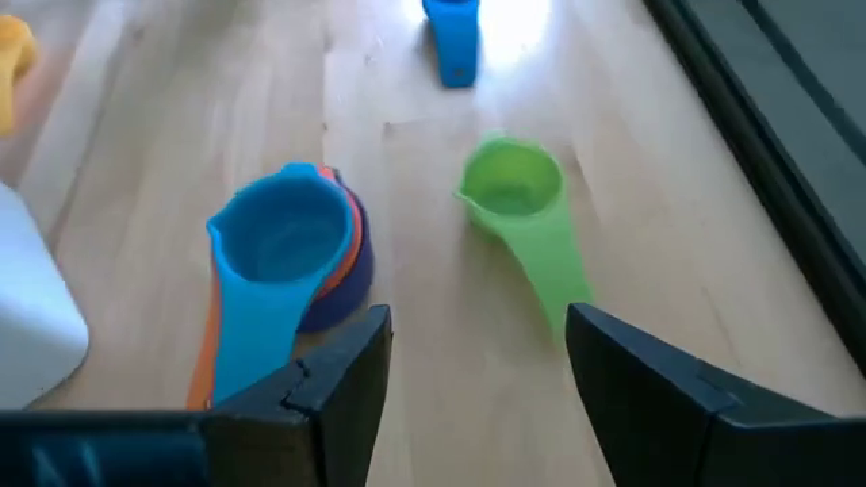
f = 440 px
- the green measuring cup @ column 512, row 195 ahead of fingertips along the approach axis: 20 centimeters
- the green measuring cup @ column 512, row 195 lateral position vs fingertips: right by 4 centimeters
